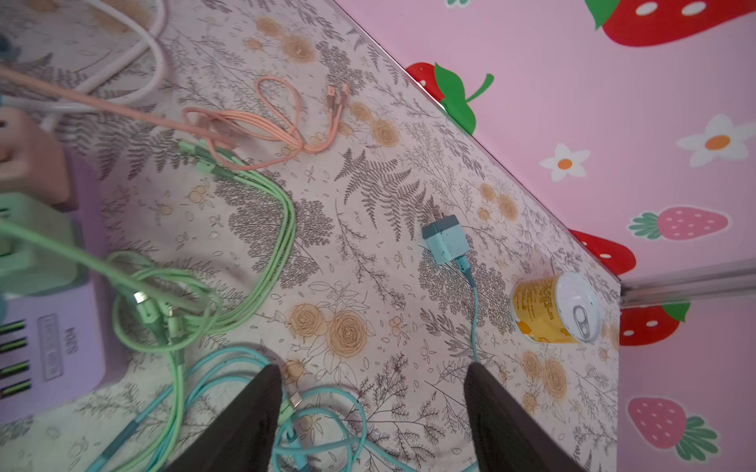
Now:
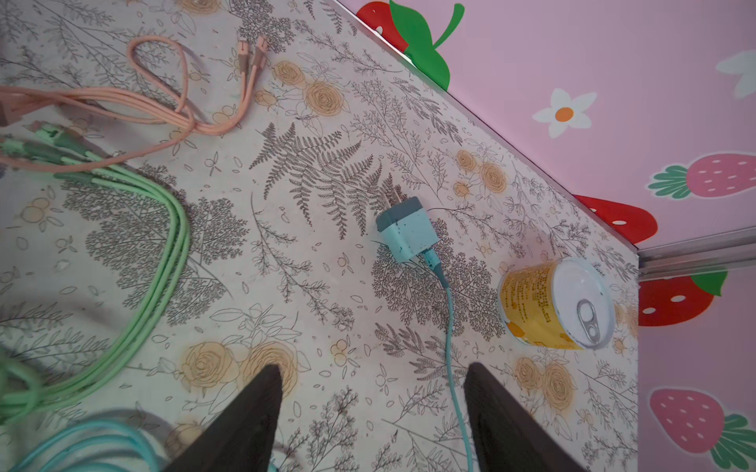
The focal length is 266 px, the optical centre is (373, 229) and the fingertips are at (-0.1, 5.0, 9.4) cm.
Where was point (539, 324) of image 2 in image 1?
[544, 321]
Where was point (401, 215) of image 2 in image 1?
[444, 227]
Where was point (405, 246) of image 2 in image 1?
[447, 250]
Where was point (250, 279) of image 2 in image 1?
[334, 262]
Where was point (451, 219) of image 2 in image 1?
[475, 236]
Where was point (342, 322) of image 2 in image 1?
[397, 303]
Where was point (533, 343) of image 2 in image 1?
[538, 339]
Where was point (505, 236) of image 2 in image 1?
[516, 254]
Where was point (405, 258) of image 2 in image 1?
[444, 261]
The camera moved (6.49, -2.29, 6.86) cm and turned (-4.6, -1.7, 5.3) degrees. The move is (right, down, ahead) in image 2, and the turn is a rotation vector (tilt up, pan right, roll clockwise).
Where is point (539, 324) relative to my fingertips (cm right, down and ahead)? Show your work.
Same point in image 1: (544, 321)
Lens distortion: small
Corrected for the turn = (544, 321) rotated by (4.6, 1.7, -5.3) degrees = (558, 283)
Shift in y = 283 - 324 = -41 px
Pixels from centre = 283 - 229 = 54 px
Depth = (focal length · move down - pixels from centre · move ahead) / shift = (266 · (-2.29) - 54 · 6.86) / (-41) = (-609.14 - 370.44) / (-41) = -979.58 / (-41) = 23.9 cm
Right of the camera ≈ 15.0 cm
Down from the camera ≈ 8.0 cm
From the fingertips = (right, down, depth) - fingertips = (15.0, 8.0, 23.9) - (-0.1, 5.0, 9.4) = (15.1, 3.0, 14.5) cm
Would closing now pinch that exact spot? no
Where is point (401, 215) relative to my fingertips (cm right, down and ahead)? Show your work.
Same point in image 1: (444, 227)
Lens distortion: small
Corrected for the turn = (444, 227) rotated by (4.6, 1.7, -5.3) degrees = (451, 198)
Shift in x = 451 - 401 = 50 px
Pixels from centre = 451 - 373 = 78 px
Depth = (focal length · move right - pixels from centre · move ahead) / shift = (266 · 6.49 - 78 · 6.86) / 50 = (1726.34 - 535.08) / 50 = 1191.26 / 50 = 23.8 cm
Right of the camera = (x - centre x) · depth / focal length = (401 - 373) · 23.8 / 266 = 2.5 cm
Down from the camera = (y - centre y) · depth / focal length = (215 - 229) · 23.8 / 266 = -1.3 cm
From the fingertips = (right, down, depth) - fingertips = (2.5, -1.3, 23.8) - (-0.1, 5.0, 9.4) = (2.6, -6.3, 14.4) cm
Would closing now pinch that exact spot? no
